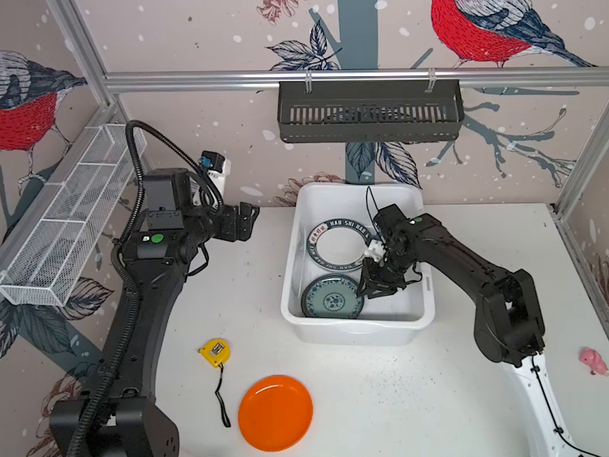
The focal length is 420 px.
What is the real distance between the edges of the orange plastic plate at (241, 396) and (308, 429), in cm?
15.3
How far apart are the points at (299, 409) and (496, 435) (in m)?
0.40
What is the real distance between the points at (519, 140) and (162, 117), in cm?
92.8
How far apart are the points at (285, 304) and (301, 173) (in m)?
0.46
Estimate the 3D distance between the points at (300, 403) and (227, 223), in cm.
41.0
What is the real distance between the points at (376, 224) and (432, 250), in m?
0.19
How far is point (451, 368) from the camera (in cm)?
92.2
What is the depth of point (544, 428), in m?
0.65
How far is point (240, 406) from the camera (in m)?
0.86
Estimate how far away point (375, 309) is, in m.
1.00
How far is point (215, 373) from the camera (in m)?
0.92
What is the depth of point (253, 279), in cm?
108.5
